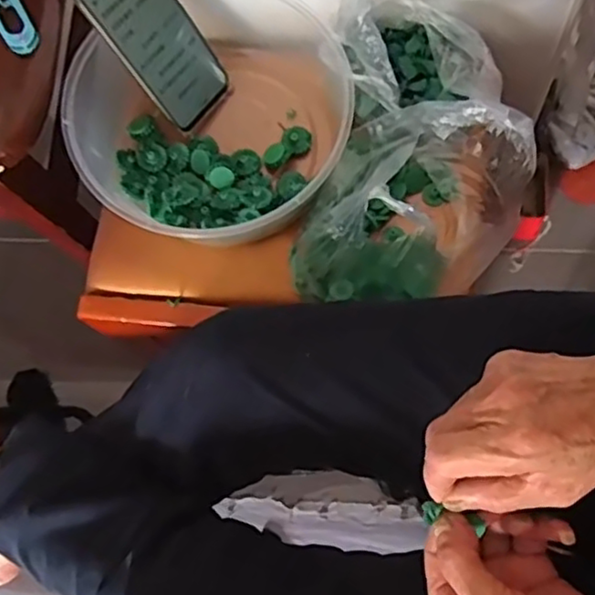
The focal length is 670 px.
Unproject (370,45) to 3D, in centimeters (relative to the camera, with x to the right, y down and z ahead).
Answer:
(6.5, -21.3, 58.4)

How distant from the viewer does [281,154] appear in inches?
25.27

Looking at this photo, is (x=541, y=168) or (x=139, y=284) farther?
(x=541, y=168)

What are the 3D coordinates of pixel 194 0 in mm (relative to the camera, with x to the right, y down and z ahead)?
(-90, -271, 658)

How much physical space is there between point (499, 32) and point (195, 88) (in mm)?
298

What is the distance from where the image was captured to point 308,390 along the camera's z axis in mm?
468

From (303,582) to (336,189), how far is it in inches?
13.00

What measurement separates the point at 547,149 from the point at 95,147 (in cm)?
55.8

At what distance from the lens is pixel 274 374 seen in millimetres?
471

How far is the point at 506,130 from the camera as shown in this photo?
0.514m

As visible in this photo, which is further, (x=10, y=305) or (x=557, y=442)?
(x=10, y=305)

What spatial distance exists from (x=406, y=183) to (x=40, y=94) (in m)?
0.303

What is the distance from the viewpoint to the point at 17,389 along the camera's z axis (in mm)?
884

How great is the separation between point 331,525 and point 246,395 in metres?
0.397

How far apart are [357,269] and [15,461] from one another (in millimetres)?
346

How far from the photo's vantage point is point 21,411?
2.836ft

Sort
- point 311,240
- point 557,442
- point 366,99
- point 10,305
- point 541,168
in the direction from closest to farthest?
point 557,442, point 311,240, point 366,99, point 541,168, point 10,305

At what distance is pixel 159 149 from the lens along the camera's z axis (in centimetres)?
65.2

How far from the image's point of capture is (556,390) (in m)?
0.326

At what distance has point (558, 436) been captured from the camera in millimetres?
310

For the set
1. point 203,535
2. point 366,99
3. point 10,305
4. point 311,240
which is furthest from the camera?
point 10,305

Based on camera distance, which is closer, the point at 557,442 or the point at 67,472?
the point at 557,442

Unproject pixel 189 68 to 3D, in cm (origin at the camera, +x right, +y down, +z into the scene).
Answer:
(-9.4, -20.5, 64.4)
